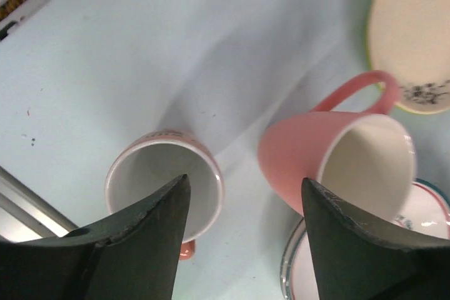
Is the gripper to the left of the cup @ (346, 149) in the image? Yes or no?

yes

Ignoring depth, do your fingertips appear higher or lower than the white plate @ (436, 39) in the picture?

lower

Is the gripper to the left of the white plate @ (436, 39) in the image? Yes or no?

yes

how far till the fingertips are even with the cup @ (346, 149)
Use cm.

about 4.5 centimeters

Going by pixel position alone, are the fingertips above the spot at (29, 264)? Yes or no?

yes

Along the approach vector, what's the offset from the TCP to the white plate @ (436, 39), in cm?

about 16.2 centimeters

